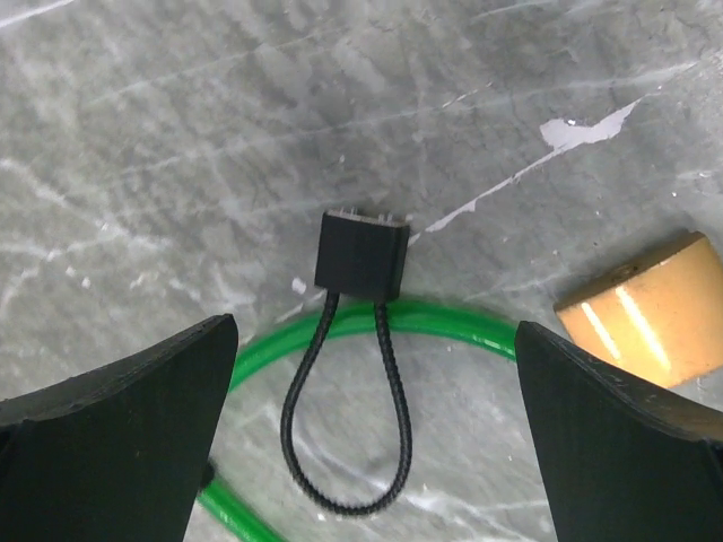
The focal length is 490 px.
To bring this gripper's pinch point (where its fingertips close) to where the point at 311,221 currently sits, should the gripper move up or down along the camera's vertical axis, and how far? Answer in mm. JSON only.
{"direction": "up", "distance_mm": 40}

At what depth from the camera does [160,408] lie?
0.11 meters

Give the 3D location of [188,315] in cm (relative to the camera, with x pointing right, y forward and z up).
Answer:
(-8.6, 24.8, -2.2)

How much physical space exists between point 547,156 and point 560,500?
0.12 metres

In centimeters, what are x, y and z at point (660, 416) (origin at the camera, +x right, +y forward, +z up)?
(4.8, 7.5, -2.3)

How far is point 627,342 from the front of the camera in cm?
16.8

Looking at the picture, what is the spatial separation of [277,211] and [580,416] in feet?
0.51

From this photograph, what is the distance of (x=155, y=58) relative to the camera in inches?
8.50

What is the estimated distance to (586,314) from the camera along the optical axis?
0.17m

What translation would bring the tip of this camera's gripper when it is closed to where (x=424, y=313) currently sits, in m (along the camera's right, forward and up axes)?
(0.022, 0.053, 0.001)

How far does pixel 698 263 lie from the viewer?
15.6 cm

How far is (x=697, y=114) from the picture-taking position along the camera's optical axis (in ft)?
0.52

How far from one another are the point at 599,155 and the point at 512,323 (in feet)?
0.24

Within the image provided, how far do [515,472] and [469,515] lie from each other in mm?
35

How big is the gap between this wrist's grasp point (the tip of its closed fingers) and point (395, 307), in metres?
0.06

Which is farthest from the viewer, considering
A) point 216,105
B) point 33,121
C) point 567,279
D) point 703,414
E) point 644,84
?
point 33,121

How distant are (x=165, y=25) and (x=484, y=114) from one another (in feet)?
0.46

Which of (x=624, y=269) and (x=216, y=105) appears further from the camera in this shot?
(x=216, y=105)

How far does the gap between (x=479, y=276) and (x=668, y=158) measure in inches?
3.14

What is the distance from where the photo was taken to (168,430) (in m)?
0.11

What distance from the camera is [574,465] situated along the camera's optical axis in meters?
0.10

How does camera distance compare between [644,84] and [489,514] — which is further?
[489,514]

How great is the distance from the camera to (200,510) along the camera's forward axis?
28.5 cm

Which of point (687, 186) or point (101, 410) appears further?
point (687, 186)

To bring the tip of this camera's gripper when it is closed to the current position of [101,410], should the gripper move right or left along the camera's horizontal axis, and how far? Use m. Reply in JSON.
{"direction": "left", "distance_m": 0.049}

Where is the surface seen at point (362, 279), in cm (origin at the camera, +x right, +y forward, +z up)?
(0.1, 19.1, -0.3)

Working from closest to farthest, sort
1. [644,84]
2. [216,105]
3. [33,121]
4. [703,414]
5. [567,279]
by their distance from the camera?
1. [703,414]
2. [644,84]
3. [567,279]
4. [216,105]
5. [33,121]
